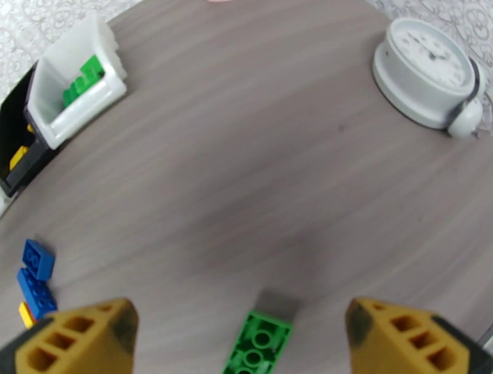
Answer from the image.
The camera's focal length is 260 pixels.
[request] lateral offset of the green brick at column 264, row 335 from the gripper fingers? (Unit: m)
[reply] right 0.011 m
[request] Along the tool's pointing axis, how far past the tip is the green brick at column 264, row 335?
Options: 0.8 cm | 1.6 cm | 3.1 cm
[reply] 3.1 cm
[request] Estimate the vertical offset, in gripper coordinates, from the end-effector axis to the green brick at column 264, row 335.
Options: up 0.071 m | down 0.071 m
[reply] down 0.071 m
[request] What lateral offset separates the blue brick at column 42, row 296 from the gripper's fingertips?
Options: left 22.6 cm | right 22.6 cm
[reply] left 22.6 cm
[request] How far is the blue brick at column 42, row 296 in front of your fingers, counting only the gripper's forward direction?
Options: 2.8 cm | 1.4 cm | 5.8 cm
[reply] 5.8 cm
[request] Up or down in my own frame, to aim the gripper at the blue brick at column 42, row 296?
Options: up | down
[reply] down
